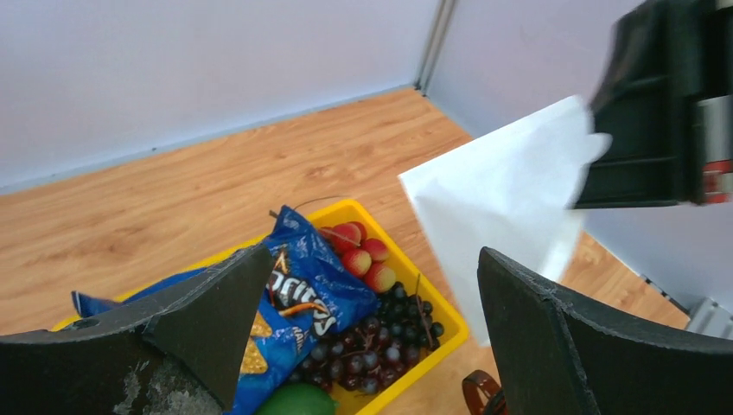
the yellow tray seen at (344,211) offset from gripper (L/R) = 4.0 cm left.
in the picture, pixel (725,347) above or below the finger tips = Below.
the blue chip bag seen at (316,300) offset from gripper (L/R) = 5.7 cm left.
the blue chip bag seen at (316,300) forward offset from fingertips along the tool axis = 9.0 cm.
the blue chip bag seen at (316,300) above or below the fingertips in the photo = Below.
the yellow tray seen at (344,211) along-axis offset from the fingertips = 25.4 cm.
